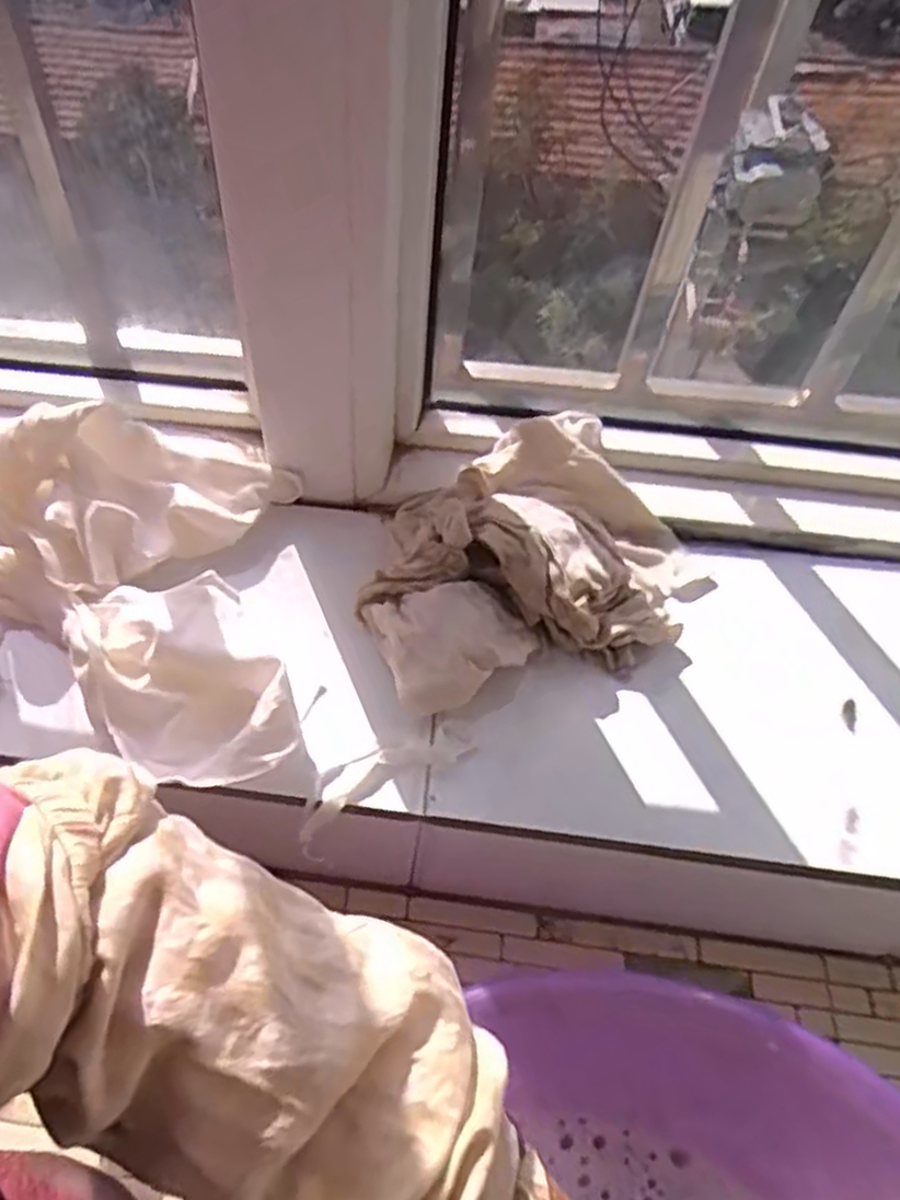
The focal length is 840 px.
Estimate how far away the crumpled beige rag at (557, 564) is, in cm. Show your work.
Edges: (398, 696), (656, 515)
Physical span ~ 19.1 cm
Apparent span = sqrt((656 - 398)**2 + (696 - 515)**2) = 315 px
Depth = focal length * physical span / apparent span = 840 * 19.1 / 315 = 50.9 cm
